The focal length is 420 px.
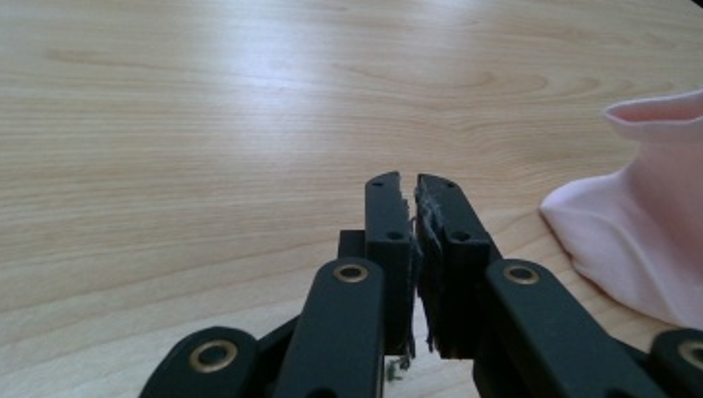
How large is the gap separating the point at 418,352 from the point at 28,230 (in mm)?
115

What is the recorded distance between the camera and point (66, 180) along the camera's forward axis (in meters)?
0.130

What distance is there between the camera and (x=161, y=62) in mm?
176

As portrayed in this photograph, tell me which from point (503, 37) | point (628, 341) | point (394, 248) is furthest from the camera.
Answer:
point (503, 37)

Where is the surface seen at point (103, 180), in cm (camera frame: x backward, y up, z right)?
(-13.4, 0.6, -7.8)

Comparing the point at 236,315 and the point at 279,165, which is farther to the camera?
the point at 279,165

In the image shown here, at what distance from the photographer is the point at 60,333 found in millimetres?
104

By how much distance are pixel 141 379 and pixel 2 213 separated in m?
0.063

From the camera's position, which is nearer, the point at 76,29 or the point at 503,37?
the point at 76,29

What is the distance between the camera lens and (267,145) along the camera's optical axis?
0.162 m

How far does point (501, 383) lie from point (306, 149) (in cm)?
11.9

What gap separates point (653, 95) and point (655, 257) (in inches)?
7.35

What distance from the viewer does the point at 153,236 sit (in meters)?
0.126

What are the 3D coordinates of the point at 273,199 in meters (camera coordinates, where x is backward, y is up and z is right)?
(-0.146, 0.000, -0.027)

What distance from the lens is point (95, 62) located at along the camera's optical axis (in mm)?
166

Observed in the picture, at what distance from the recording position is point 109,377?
10.1 cm

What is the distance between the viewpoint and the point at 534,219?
175 millimetres

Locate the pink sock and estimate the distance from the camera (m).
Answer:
[678,232], 0.159 m
